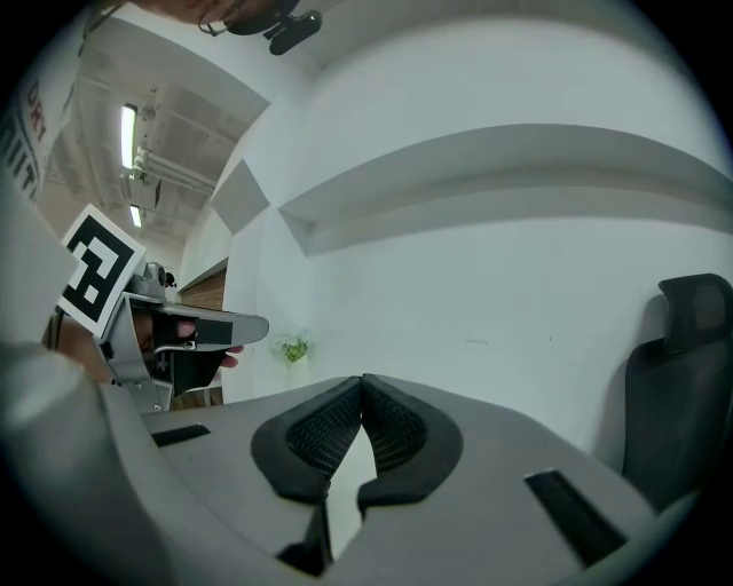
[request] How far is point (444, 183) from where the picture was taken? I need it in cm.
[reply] Around 42.9cm
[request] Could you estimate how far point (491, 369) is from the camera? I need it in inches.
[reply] Around 12.7in
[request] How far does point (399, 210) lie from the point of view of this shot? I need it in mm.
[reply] Around 495mm
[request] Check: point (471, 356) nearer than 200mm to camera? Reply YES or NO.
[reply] NO
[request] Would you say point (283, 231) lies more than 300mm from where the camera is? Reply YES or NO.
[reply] YES
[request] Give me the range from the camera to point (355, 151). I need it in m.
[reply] Around 0.400m
